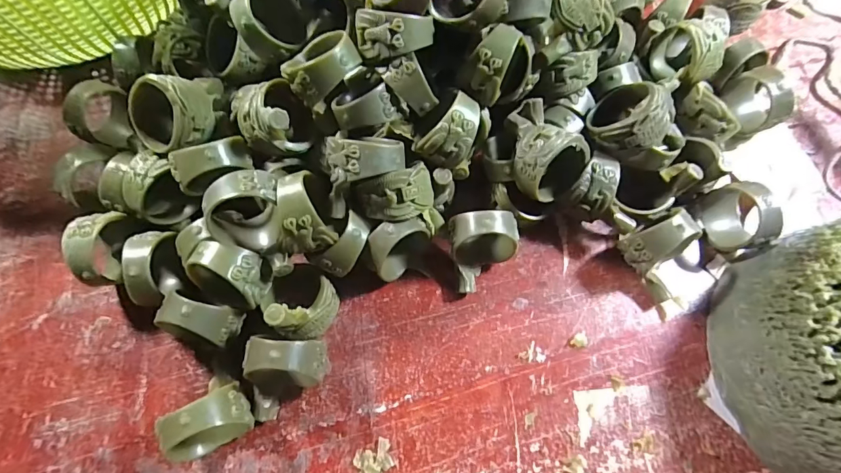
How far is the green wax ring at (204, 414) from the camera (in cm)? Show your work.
Endpoints: (159, 448), (247, 399)
Real span ≈ 3.4 cm
Span in pixels = sqrt((247 - 159)^2 + (448 - 399)^2) = 101 px
Focal length ≈ 420 px
Depth = focal length * real span / span in pixels = 420 * 3.4 / 101 = 14.1 cm
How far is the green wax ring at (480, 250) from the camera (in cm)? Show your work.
Endpoints: (474, 211), (474, 292)
Real span ≈ 3.3 cm
Span in pixels = 292 - 211 = 81 px
Depth = focal length * real span / span in pixels = 420 * 3.3 / 81 = 17.1 cm
